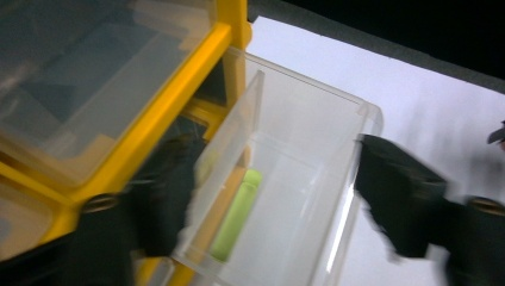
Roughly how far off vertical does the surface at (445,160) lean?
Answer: 90°
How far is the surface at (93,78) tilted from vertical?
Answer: 1°
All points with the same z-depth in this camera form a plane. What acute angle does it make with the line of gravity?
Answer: 60°
